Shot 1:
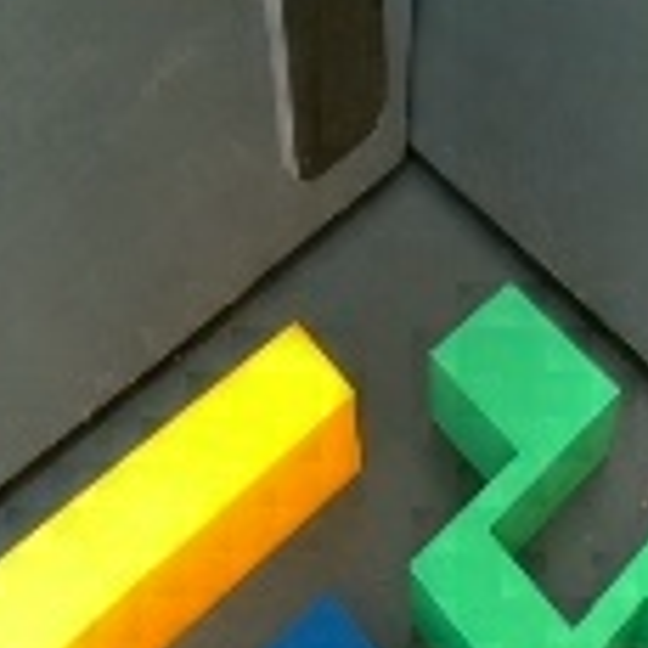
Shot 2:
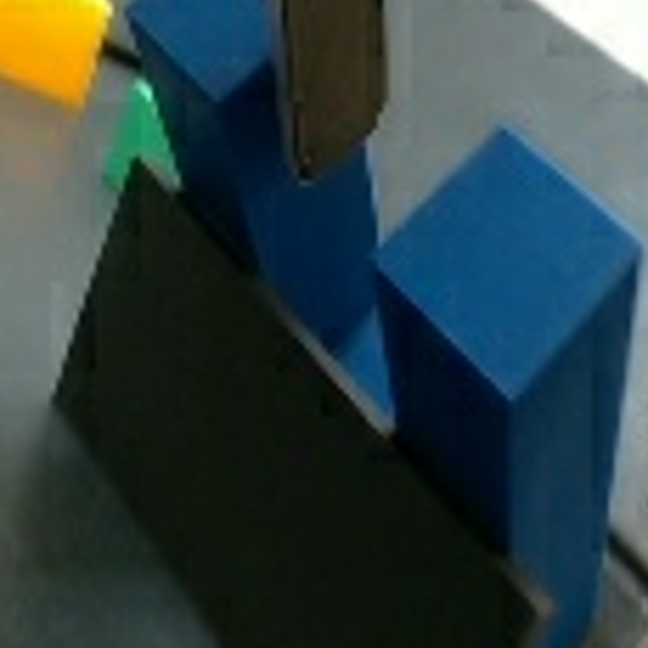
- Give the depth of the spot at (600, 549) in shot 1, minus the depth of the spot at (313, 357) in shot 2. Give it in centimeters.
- 15.6 centimetres
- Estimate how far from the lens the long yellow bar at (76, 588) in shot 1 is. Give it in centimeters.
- 29.6 centimetres
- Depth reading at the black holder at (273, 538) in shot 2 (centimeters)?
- 17.1 centimetres
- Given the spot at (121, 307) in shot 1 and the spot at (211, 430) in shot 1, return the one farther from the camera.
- The spot at (121, 307) in shot 1
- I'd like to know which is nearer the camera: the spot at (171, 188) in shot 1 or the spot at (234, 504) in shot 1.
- The spot at (234, 504) in shot 1
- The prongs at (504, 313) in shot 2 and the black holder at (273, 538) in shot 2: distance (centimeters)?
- 6.5 centimetres
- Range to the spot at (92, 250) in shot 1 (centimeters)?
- 37.9 centimetres
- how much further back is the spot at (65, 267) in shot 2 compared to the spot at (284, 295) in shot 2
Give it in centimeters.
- 8.7 centimetres
